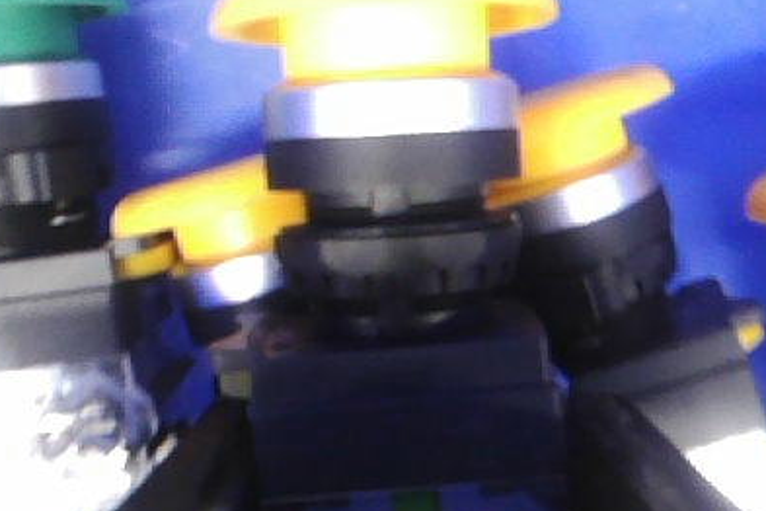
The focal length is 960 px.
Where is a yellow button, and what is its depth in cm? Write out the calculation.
Position in the image: (396, 14)
Endpoints: (211, 25), (555, 8)
Apparent span = sqrt((555 - 211)**2 + (25 - 8)**2) = 344 px
True span ~ 3.7 cm
Distance = focal length * true span / apparent span = 960 * 3.7 / 344 = 10.3 cm
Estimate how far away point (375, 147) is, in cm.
9.8
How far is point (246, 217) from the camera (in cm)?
12.3
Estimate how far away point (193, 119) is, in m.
0.15
